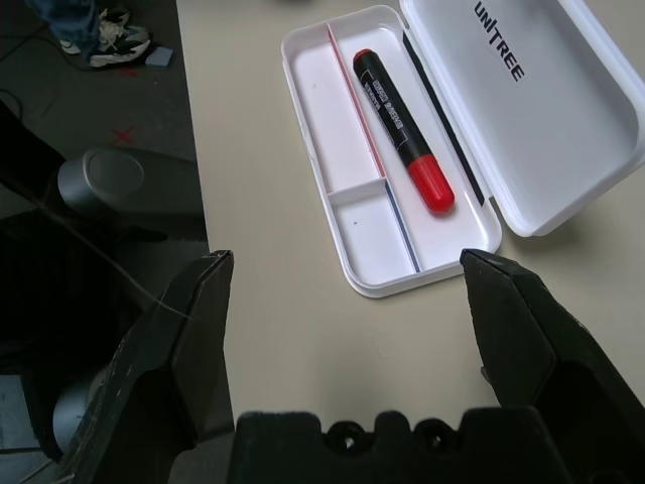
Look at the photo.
The case at [348, 193] appears at a camera distance of 233 millimeters.
Looking through the camera, the surface at [161, 109] is about 1234 millimeters away.
Straight-line distance, the surface at [196, 40] to the case at [348, 193]: 185 millimeters.
Between the surface at [289, 178] and the surface at [261, 27], the one closer to the camera is the surface at [289, 178].
The depth of the surface at [529, 265] is 214 millimeters.
Along the optical axis, the surface at [196, 40] lies beyond the surface at [177, 303] by 218 millimeters.
In camera coordinates, the surface at [505, 156] has a depth of 209 millimeters.
